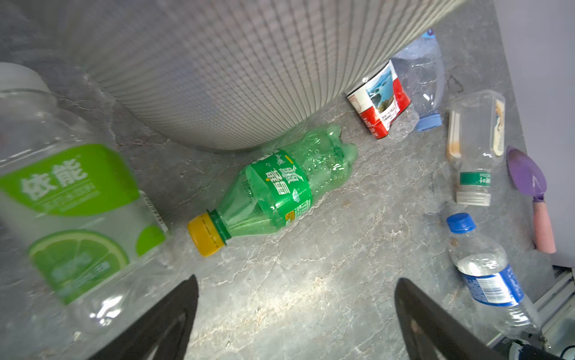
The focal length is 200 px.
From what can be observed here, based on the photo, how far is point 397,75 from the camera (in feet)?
0.905

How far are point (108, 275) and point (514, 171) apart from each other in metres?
0.630

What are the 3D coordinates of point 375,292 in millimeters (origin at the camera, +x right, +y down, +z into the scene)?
(106, 135, 252)

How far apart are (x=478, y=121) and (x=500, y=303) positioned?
0.241 m

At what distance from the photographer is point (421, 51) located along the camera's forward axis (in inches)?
10.82

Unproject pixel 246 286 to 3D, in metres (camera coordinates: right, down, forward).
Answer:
(-0.043, 0.099, 0.195)

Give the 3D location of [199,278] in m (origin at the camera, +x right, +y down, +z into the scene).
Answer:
(-0.081, 0.085, 0.181)

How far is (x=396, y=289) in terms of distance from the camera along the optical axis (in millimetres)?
94

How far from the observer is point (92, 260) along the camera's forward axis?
0.113 meters

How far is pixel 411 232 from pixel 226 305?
0.256m

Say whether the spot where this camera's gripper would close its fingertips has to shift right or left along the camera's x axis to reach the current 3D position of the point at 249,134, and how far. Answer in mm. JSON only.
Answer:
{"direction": "left", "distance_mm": 30}

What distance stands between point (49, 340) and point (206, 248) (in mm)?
124

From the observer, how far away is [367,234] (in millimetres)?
258

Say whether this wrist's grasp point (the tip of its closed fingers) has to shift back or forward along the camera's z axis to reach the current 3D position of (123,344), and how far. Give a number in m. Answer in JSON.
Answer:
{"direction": "back", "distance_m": 0.035}

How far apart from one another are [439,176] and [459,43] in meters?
0.279

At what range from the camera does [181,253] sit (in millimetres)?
178

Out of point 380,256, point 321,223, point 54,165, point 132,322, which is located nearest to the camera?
point 54,165

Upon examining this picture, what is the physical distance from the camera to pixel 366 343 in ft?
0.782

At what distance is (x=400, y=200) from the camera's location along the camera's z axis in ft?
0.943

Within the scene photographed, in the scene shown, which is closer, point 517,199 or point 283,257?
point 283,257

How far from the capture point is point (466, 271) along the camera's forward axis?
28.8 cm

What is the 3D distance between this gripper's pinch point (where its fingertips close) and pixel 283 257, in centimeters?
12.1

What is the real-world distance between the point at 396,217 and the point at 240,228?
8.80 inches

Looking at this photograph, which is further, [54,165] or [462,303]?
[462,303]

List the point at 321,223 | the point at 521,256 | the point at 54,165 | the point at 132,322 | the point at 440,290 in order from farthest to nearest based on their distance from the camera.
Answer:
the point at 521,256
the point at 440,290
the point at 321,223
the point at 132,322
the point at 54,165

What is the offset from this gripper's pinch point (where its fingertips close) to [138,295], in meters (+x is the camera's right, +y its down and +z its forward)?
(-0.092, 0.016, 0.027)

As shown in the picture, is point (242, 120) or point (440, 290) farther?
point (440, 290)
